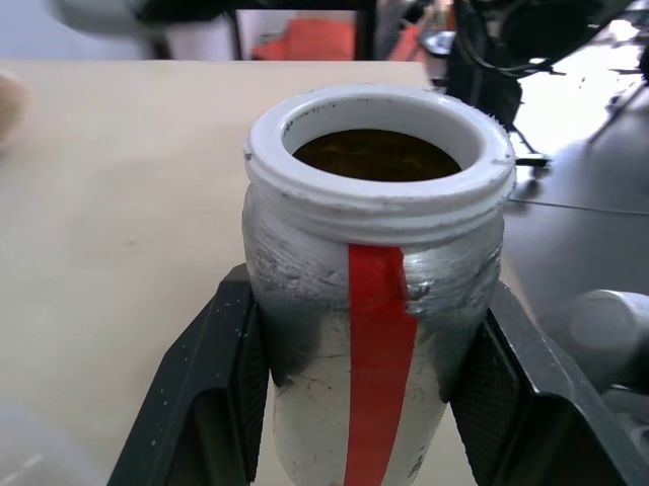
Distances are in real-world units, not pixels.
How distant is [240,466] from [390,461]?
0.032m

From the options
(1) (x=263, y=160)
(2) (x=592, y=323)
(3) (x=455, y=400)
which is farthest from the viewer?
(2) (x=592, y=323)

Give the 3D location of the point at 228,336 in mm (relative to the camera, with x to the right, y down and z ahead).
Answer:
(-15, 15, 63)

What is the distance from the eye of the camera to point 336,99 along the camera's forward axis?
0.069 meters

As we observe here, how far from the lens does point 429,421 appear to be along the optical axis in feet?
0.259

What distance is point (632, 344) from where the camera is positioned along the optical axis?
32.9 cm

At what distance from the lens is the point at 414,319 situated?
2.28 inches

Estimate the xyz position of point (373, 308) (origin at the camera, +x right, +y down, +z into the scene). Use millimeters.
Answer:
(7, 9, 57)

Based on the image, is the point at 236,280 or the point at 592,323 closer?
the point at 236,280

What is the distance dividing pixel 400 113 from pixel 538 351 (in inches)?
1.79

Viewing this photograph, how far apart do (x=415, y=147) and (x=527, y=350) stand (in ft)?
0.128

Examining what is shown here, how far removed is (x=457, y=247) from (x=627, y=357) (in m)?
0.371

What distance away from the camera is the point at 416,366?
0.064 meters

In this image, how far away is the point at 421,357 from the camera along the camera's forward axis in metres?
0.063

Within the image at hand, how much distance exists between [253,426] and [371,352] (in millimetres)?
26

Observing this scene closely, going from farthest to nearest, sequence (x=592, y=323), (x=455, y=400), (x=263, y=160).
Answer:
(x=592, y=323) > (x=455, y=400) > (x=263, y=160)

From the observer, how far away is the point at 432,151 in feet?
0.235

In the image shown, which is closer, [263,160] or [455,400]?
[263,160]

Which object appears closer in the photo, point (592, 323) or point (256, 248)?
point (256, 248)

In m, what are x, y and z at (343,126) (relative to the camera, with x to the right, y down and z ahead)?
(0.003, -0.021, 0.073)

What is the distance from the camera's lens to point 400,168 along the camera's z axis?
0.075 m

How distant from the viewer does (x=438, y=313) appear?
5.9cm
